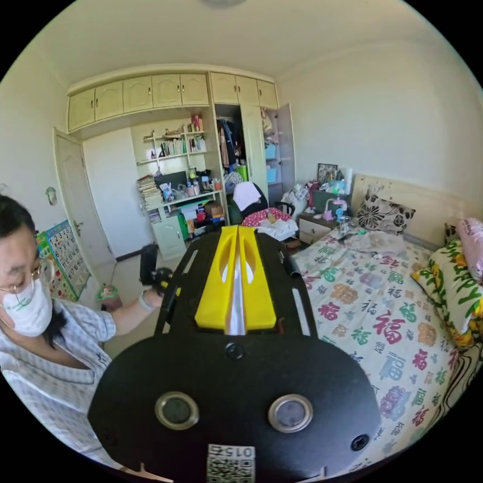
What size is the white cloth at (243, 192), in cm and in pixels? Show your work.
Real size ≈ 28.1 cm
Edge pixels: (238, 184), (251, 204)
Size in pixels = √((251 - 238)² + (204 - 184)²) = 24 px
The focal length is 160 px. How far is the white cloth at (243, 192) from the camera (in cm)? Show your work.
Depth = focal length · real size / size in pixels = 160 · 28.1 / 24 = 187.3 cm
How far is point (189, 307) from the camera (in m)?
0.064
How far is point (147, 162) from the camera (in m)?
2.048
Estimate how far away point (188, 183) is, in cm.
222.9
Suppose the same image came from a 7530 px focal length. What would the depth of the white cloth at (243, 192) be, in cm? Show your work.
Depth = focal length · real size / size in pixels = 7530 · 28.1 / 24 = 8816.4 cm
